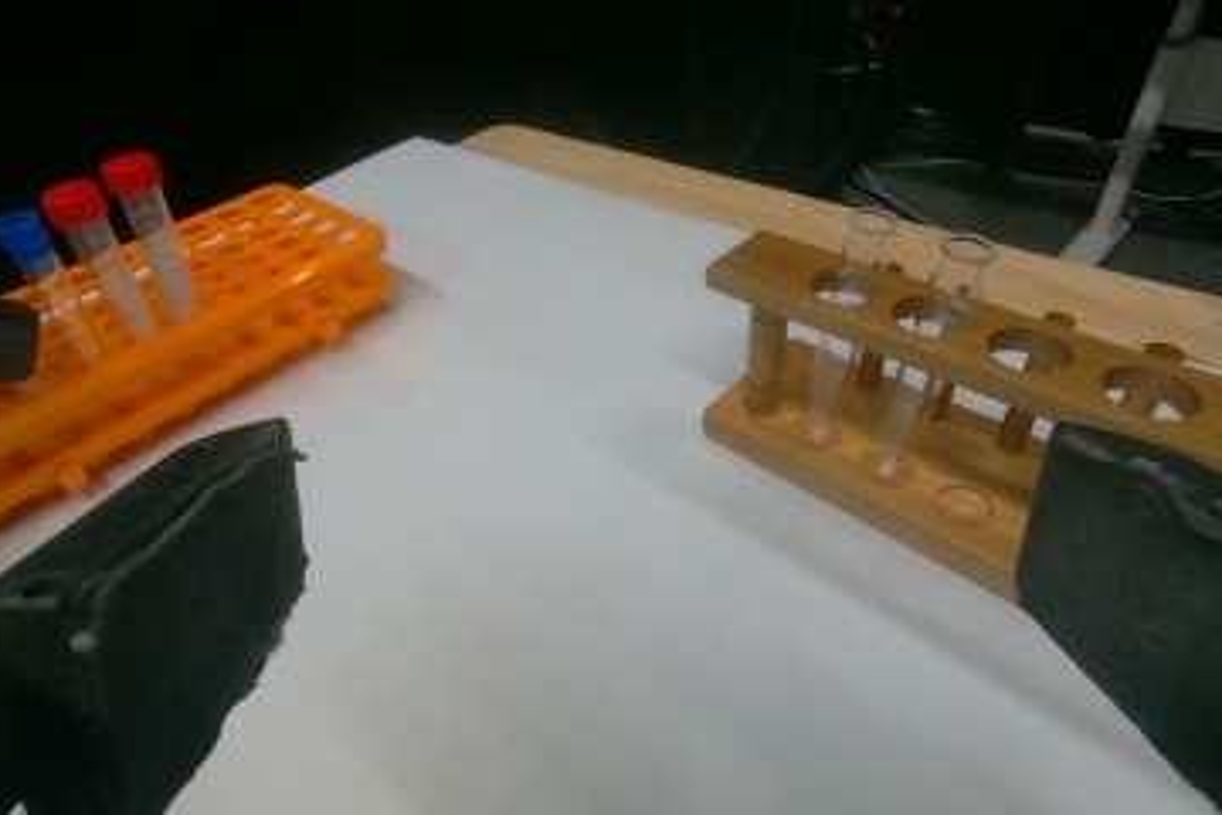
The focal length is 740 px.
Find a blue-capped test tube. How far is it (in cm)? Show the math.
Pixel: (22, 232)
Edges: (9, 211), (82, 357)
Size in the image = sqrt((82 - 9)^2 + (357 - 211)^2) = 163 px
Real size: about 6.6 cm
Depth = focal length * real size / size in the image = 740 * 6.6 / 163 = 30.0 cm
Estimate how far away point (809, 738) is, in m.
0.220
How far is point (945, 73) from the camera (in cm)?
180.5
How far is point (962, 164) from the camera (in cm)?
186.4
